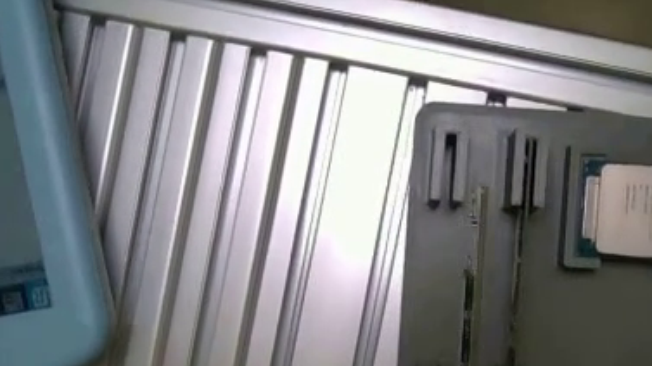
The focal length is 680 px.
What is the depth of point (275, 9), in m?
0.334
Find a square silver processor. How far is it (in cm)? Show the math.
Position in the image: (637, 208)
Opposite edges: (635, 258), (638, 166)
Size in the image = √((638 - 635)² + (258 - 166)²) = 92 px
Physical size ≈ 4.2 cm
Depth = focal length · physical size / size in the image = 680 · 4.2 / 92 = 31.0 cm
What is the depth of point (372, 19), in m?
0.327
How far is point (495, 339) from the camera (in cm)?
31.9
